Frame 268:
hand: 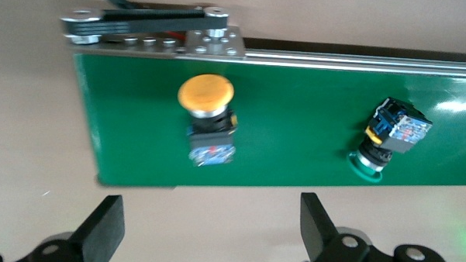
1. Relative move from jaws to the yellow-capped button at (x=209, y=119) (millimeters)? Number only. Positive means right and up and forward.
-9, 28, 85
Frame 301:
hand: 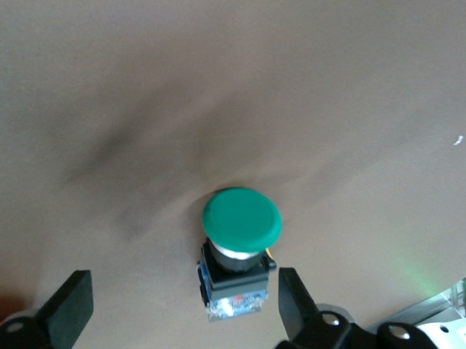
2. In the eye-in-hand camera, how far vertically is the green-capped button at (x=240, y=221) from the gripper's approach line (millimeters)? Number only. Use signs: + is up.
32
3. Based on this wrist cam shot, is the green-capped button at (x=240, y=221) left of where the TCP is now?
No.
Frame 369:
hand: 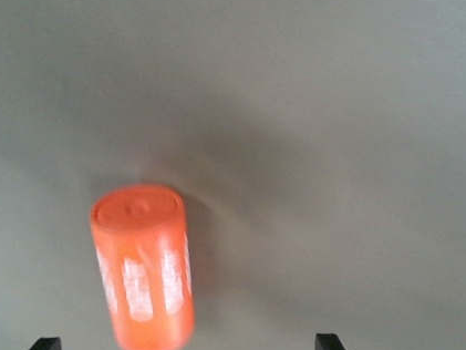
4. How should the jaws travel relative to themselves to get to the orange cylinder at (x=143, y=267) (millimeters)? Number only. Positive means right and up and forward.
-26, 18, 43
